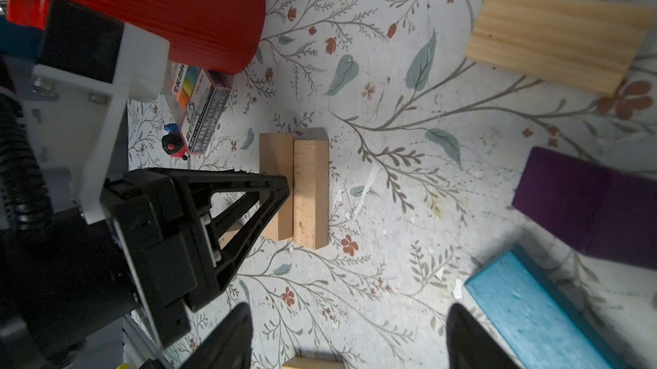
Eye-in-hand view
Suppose the tan wood block at column 559, row 39 is slid to the left in the camera's view while the gripper stays still. Relative to the gripper, is the tan wood block at column 559, row 39 moving toward it or away from it? Answer in JSON.
Answer: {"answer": "toward it"}
Would tapping the tan wood block at column 559, row 39 from the left move it closer to the middle of the image? Answer in JSON.
Answer: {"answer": "no"}
Would a sideways shift to the camera's right take the gripper away from or toward the purple block at column 630, row 219? Answer in JSON.
Answer: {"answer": "toward"}
